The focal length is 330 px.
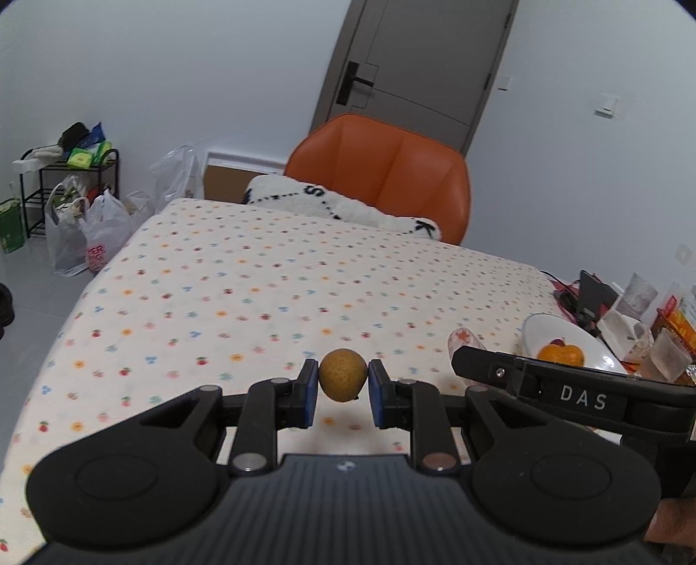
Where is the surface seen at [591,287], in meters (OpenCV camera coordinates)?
(0.450, -0.006, 0.467)

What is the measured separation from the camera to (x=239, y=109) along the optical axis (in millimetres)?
1370

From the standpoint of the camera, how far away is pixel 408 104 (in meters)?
1.494

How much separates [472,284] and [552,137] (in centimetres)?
114.9

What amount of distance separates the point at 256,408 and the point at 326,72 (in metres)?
1.679

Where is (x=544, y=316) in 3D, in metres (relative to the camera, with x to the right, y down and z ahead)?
(0.244, 0.031, 0.342)

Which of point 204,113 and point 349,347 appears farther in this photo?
point 204,113

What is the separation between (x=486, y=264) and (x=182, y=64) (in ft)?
5.298

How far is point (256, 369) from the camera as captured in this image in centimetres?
22.0

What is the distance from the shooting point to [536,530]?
0.115 feet

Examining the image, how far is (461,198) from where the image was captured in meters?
0.732

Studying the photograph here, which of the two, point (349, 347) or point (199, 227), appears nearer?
point (349, 347)

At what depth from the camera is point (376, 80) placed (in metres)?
1.391

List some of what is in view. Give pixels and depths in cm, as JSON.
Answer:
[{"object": "brown fruit", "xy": [342, 380], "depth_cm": 14.3}]

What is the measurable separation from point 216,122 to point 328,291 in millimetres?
1490

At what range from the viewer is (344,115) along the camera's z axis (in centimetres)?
80.3

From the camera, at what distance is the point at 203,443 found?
7.1 centimetres

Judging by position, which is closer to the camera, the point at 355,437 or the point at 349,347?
the point at 355,437
